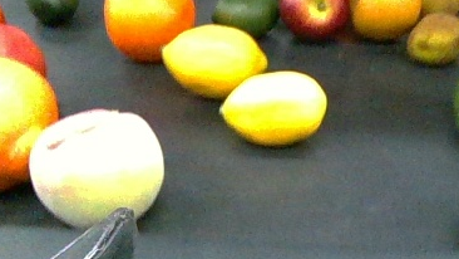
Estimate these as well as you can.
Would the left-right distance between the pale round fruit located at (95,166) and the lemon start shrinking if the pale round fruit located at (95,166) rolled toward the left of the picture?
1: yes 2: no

2

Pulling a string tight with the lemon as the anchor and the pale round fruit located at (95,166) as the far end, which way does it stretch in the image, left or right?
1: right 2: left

2

